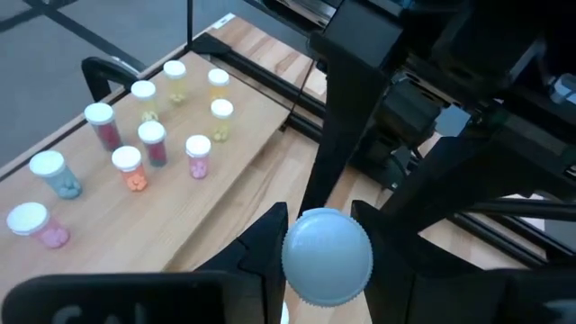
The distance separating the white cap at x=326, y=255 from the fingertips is 29mm.
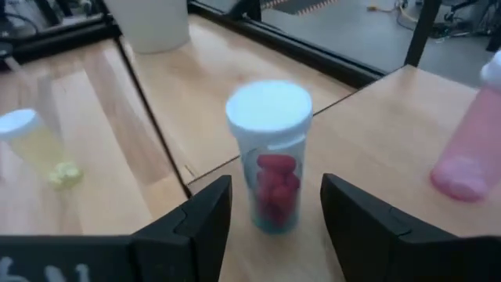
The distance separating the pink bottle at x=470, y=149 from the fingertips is 79mm.
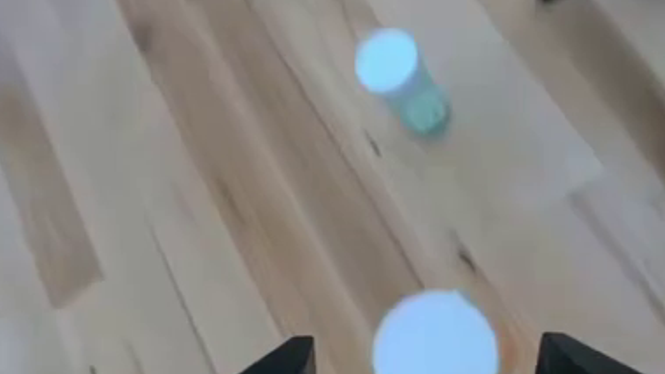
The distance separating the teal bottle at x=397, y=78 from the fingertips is 145mm.
